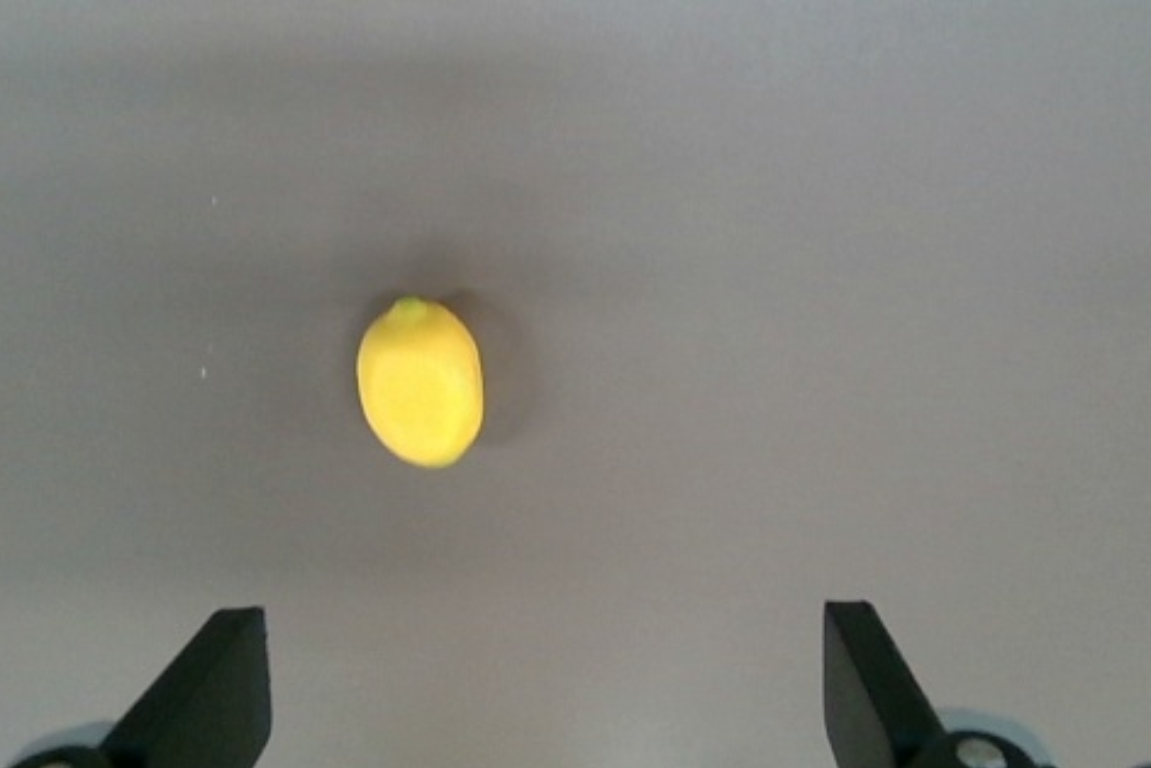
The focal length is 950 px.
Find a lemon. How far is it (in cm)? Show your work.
Pixel: (420, 371)
Endpoints: (419, 298), (419, 464)
Size in pixels = 464 − 298 = 166 px
Physical size ≈ 8.4 cm
Depth = focal length × physical size / size in pixels = 950 × 8.4 / 166 = 48.1 cm
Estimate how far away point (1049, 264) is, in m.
0.507
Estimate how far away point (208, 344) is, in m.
0.511
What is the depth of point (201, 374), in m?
0.516
